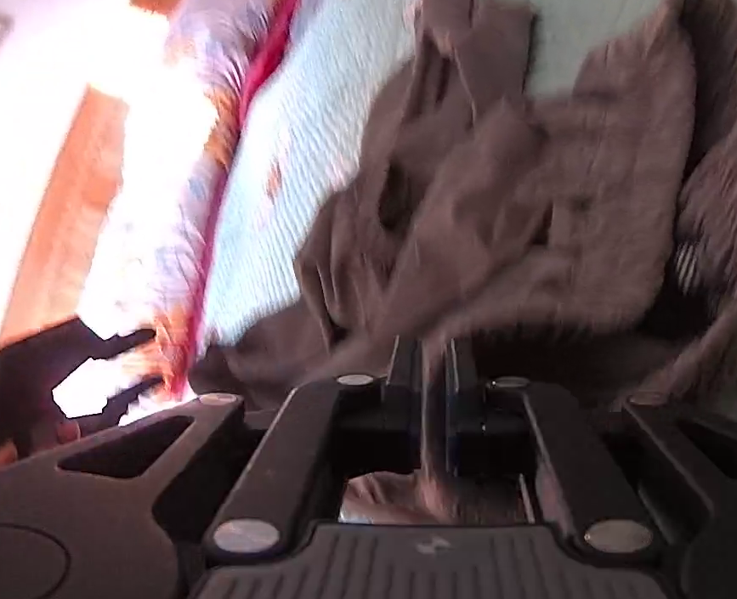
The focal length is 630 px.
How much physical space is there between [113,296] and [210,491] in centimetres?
122.7

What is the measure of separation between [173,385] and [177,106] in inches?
23.98

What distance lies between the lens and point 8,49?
1707mm

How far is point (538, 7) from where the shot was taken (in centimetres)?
34.3

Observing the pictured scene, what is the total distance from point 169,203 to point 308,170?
22.10 inches

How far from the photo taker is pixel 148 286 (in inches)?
46.95

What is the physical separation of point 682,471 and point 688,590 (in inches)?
0.83

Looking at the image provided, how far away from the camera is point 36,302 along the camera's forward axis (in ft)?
4.85

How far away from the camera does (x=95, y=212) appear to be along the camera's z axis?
5.155 feet

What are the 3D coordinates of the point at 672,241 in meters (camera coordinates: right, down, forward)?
(0.082, -0.014, 0.159)

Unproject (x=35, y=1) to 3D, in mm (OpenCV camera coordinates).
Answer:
(-1167, -950, 1776)

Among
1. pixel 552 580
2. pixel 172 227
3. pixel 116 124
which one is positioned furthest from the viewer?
pixel 116 124

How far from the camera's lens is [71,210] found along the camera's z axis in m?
1.56

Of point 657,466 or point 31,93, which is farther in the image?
point 31,93

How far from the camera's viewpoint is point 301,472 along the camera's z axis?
7.3cm

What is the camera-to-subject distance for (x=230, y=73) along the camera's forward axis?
1.39 meters

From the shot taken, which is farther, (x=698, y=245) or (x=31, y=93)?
(x=31, y=93)

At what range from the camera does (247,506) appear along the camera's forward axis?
6.6 cm

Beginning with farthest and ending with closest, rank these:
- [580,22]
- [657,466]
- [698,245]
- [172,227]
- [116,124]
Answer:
[116,124] → [172,227] → [580,22] → [698,245] → [657,466]

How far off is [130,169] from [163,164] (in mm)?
133

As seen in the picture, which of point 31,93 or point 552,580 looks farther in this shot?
point 31,93

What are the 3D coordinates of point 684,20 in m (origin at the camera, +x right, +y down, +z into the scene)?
(0.097, -0.084, 0.165)

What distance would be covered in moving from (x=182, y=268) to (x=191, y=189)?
0.569 feet
